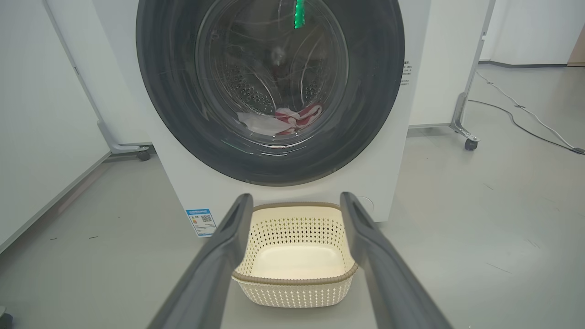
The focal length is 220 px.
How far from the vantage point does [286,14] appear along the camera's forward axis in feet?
1.325

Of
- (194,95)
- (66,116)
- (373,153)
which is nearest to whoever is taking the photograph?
(194,95)

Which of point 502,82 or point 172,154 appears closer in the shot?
point 172,154

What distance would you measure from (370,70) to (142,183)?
1012mm

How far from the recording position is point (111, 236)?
2.348 ft

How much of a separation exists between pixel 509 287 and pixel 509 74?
2.714 m

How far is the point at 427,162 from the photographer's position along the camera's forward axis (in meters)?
0.966

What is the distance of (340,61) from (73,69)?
3.762 feet

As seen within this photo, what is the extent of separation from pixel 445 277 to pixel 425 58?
0.858 m

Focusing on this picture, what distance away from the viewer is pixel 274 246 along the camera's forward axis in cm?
62.8

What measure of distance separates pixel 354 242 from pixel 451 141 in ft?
4.279

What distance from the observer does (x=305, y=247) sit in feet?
2.055

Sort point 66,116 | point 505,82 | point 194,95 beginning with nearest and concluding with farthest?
point 194,95
point 66,116
point 505,82

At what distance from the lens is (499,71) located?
7.456ft

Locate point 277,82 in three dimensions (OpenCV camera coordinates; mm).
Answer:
(-37, -214, 517)

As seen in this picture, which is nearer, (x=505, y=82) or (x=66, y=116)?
(x=66, y=116)

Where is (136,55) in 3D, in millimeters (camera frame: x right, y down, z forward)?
(-287, -220, 398)

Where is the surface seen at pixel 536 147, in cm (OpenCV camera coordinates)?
(115.2, -13.5, 101.4)

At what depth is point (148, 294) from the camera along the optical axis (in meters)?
0.546

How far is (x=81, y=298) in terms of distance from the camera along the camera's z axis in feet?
1.775

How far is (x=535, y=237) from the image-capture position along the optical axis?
0.605 m

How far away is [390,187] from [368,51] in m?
0.336

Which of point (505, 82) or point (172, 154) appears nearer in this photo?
point (172, 154)
